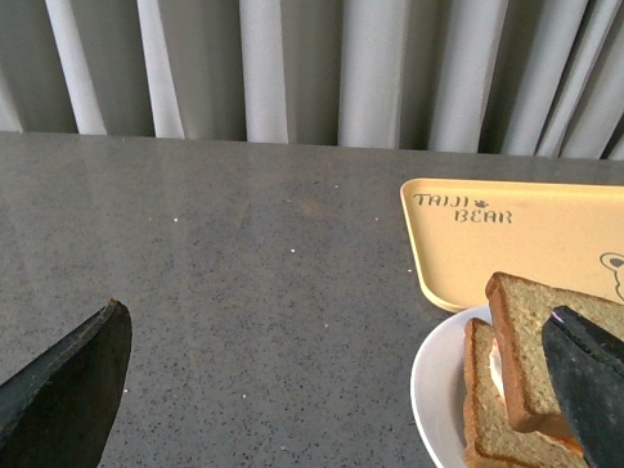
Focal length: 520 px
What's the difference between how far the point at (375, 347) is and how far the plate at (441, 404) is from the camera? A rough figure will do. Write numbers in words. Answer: Three inches.
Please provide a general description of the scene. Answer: A dark, speckled tabletop stands in front of a grey curtain. On the right side are a yellowish tray with printed lettering and a white plate holding slices of bread with a filling. Two dark gripper fingers are visible at the left and right edges of the view.
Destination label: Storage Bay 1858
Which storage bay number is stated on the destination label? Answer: The destination label states storage bay number 1858.
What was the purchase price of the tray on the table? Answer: The price of the tray cannot be determined from this photo.
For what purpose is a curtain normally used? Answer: Blocking light and providing privacy.
